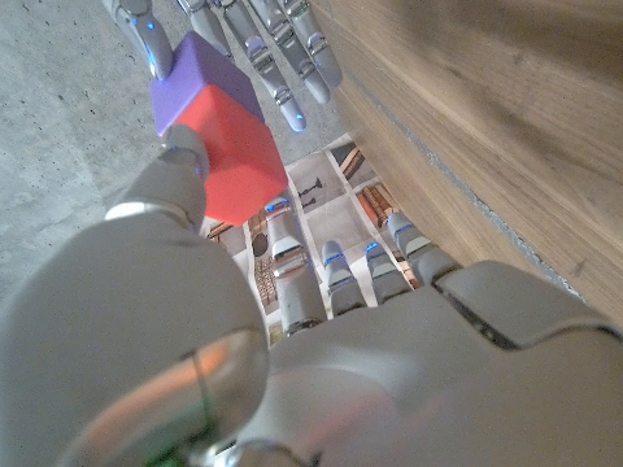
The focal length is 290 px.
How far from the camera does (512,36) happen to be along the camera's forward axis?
0.566ft

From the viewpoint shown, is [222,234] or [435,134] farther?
[222,234]

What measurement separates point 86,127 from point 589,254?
99.9 centimetres

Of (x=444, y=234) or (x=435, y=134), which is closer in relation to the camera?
(x=435, y=134)

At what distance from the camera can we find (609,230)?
0.16m

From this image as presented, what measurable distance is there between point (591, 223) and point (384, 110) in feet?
1.15

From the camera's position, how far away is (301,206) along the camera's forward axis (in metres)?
0.83

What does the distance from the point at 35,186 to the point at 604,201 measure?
3.764 ft

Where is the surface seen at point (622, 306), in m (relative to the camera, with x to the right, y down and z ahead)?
(0.207, 0.045, 0.171)

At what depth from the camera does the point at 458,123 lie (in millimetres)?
272

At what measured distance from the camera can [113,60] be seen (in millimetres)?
718

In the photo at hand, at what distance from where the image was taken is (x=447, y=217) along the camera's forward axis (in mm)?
399

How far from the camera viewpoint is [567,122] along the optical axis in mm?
158

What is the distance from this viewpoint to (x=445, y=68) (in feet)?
0.83

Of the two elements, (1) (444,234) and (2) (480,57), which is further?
(1) (444,234)

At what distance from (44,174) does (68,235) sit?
198 millimetres

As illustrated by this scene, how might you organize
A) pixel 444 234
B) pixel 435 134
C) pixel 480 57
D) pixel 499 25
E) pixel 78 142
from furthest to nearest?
1. pixel 78 142
2. pixel 444 234
3. pixel 435 134
4. pixel 480 57
5. pixel 499 25

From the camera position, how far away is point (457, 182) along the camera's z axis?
325 millimetres

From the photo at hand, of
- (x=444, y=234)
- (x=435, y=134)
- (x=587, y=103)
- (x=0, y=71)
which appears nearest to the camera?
(x=587, y=103)

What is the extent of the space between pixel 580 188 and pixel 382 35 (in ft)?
0.95

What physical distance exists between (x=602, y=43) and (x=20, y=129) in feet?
3.45

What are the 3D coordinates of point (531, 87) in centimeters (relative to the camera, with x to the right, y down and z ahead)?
(14.1, -8.6, 17.3)

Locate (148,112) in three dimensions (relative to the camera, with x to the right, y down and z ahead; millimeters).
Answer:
(-408, -283, 798)
